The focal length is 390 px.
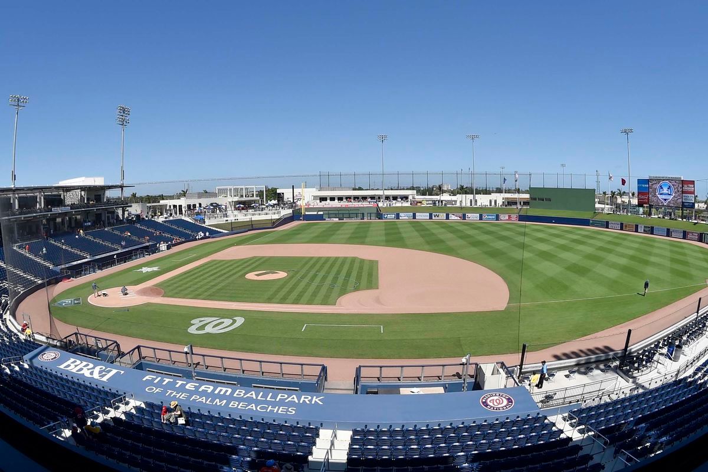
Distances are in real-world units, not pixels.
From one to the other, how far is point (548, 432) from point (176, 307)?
2344cm

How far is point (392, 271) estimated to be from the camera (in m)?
35.6

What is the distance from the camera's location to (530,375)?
1584 centimetres

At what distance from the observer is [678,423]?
906 cm

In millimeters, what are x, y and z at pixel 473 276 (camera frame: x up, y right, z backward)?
(-3428, 10134, -33219)

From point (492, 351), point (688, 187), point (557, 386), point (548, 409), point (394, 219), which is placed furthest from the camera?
point (394, 219)

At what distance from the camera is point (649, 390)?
12.2 meters

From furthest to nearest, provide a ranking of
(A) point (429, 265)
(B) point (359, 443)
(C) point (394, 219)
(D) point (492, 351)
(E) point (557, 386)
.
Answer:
(C) point (394, 219)
(A) point (429, 265)
(D) point (492, 351)
(E) point (557, 386)
(B) point (359, 443)

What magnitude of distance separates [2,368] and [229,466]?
10838 mm

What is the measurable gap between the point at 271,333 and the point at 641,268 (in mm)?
32124

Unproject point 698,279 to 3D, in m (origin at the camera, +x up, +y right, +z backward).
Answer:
(-3.38, 26.47, -30.11)

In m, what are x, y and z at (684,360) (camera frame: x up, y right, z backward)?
(-5.29, 13.99, -16.59)

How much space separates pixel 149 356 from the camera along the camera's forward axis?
18766mm

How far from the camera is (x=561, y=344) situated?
62.9 ft

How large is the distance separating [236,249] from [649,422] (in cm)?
4485

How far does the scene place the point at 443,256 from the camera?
138ft

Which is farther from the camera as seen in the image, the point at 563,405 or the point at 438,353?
the point at 438,353

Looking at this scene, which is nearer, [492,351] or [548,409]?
[548,409]

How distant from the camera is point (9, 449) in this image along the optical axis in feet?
23.2

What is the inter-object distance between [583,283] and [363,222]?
4733 centimetres

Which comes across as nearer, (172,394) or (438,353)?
(172,394)

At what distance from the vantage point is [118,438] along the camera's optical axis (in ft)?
29.1

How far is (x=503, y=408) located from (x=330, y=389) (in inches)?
277
